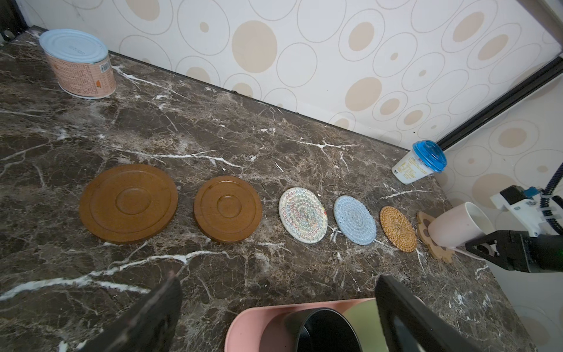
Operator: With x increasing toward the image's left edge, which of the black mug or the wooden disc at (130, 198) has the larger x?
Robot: The wooden disc.
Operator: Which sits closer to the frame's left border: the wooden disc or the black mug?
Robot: The wooden disc.
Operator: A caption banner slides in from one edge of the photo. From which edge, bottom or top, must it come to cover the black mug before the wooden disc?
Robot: Bottom.
